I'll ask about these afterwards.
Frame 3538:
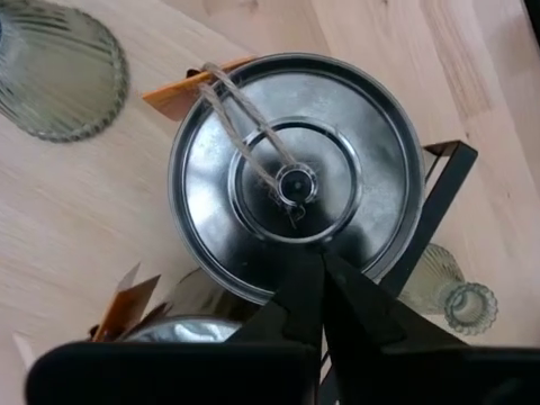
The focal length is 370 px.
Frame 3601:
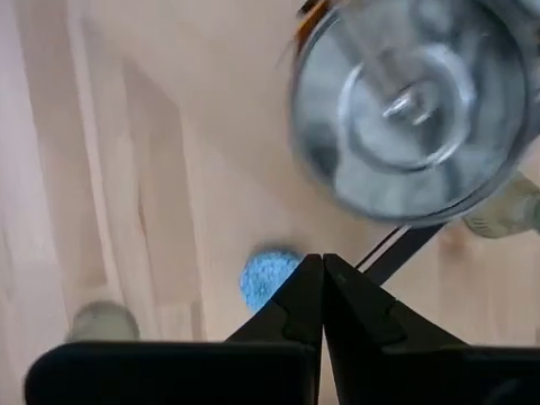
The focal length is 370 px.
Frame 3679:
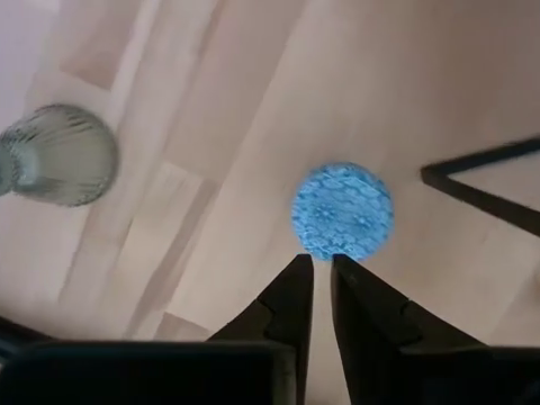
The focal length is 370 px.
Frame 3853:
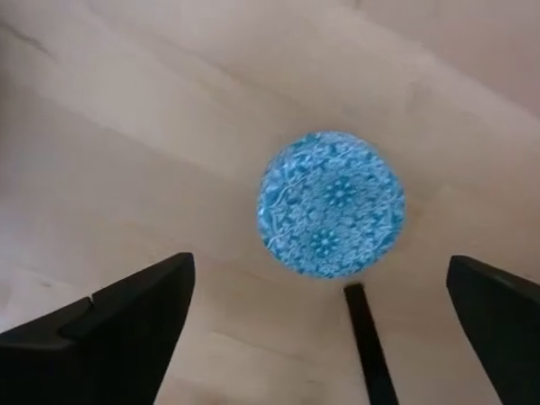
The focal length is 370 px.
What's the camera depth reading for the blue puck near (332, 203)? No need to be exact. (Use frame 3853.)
Maybe 6 in.
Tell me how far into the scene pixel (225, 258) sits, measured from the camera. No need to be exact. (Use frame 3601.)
Looks like 14 in.
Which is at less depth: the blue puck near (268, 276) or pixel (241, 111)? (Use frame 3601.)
Pixel (241, 111) is nearer the lens.
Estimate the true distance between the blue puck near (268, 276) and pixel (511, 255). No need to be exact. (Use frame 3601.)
About 9 in.
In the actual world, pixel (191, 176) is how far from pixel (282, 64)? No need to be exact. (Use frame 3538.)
About 2 in.
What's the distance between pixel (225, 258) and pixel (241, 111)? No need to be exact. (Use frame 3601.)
About 8 in.
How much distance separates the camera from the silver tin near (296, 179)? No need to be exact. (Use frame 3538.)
4 in or so.
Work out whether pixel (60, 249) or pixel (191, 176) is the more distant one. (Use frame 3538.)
I'd go with pixel (60, 249).
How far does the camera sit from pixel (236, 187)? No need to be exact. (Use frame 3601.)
Approximately 14 in.
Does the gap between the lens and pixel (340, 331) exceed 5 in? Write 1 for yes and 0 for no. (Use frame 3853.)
1
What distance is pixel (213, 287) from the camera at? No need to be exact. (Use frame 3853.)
I'd estimate 8 in.
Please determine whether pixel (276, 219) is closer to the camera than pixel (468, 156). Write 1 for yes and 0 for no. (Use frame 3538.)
1
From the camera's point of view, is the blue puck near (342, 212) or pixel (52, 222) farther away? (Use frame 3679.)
My answer is pixel (52, 222).
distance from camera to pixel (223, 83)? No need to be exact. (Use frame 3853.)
That's 7 in.
